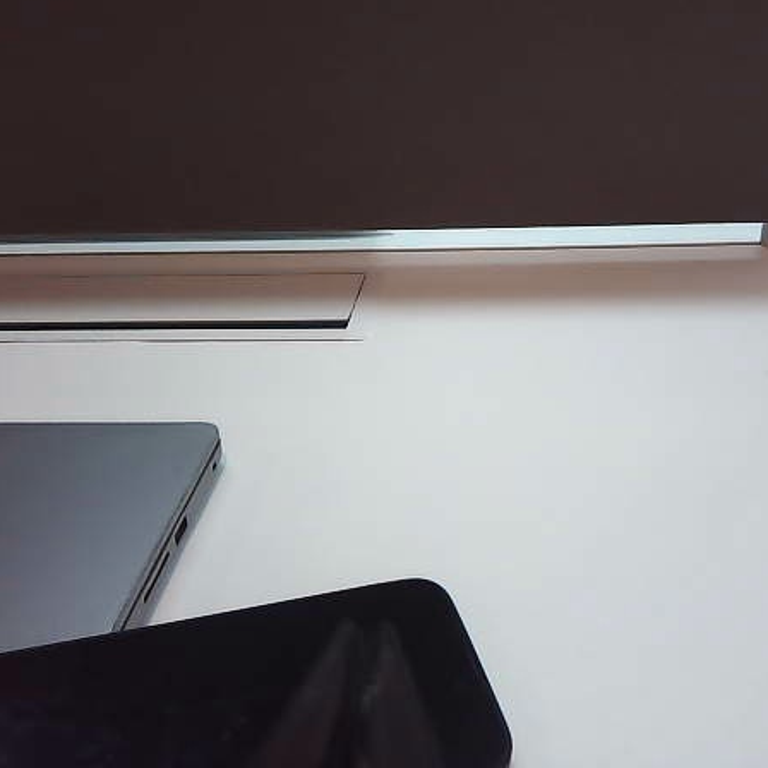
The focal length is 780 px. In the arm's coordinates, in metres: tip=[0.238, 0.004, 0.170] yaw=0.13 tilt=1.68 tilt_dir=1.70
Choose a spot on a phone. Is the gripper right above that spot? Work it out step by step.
Phone: at (228, 684)
Going straight down, the gripper lands: below the picture
Offset right in the picture ~ -0.065 m
Offset up in the picture ~ 0.109 m
Picture right, in the arm's axes = (cos(yaw), sin(yaw)) = (cos(0.13), sin(0.13)) = (0.992, 0.130)
Picture up, in the arm's axes = (-sin(yaw), cos(yaw)) = (-0.130, 0.992)
Move = offset right * picture right + offset up * picture up = -0.065 * (0.992, 0.130) + 0.109 * (-0.130, 0.992) = (-0.079, 0.100) m
Goal = tip + move = (0.238, 0.004) + (-0.079, 0.100) = (0.159, 0.104) m
Length of the move = sqrt((-0.079)**2 + 0.100**2) = 0.127 m
Lined up (within 0.02 m)? 0.127 >= 0.02, so no
